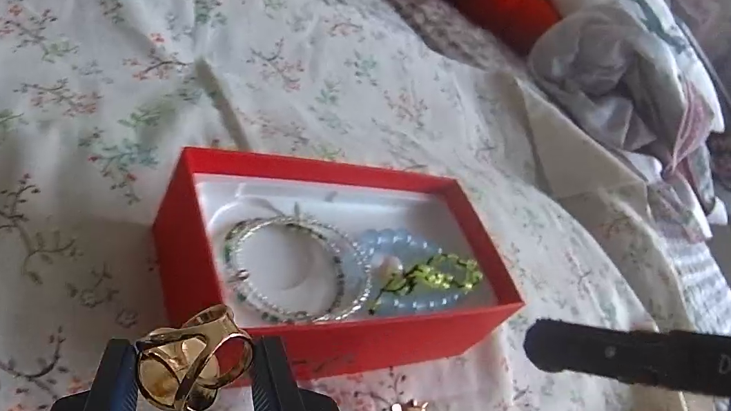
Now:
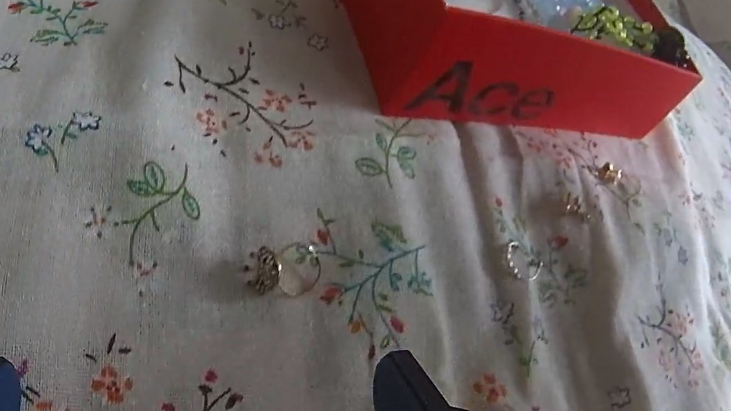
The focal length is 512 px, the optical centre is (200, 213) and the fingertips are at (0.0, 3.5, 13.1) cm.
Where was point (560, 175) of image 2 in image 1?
out of view
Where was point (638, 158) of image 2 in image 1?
[452, 377]
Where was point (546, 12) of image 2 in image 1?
[355, 276]
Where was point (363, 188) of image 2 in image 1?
out of view
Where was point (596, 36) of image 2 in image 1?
[407, 292]
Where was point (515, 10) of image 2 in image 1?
[330, 268]
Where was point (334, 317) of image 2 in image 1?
out of view
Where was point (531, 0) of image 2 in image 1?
[344, 261]
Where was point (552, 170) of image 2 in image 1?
out of view
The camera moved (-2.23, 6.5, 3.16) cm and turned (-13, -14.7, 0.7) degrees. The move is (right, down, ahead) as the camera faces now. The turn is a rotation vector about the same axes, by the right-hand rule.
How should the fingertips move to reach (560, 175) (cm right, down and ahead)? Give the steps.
In image 1: out of view, so can't triangulate
Estimated depth ≈ 17.8 cm
Right of the camera ≈ 15.4 cm
Down from the camera ≈ -1.7 cm
Offset = (right, down, depth) - fingertips = (15.4, -1.7, 17.8) - (0.0, 3.5, 13.1) = (15.4, -5.2, 4.7) cm
Would the fingertips close on that exact spot? no
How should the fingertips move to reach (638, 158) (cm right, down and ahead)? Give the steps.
In image 1: (452, 377)
Lens distortion: too large to triangulate
Estimated depth ≈ 19.4 cm
Right of the camera ≈ 23.1 cm
Down from the camera ≈ -2.9 cm
Offset = (right, down, depth) - fingertips = (23.1, -2.9, 19.4) - (0.0, 3.5, 13.1) = (23.1, -6.4, 6.3) cm
Would the fingertips close on that exact spot? no
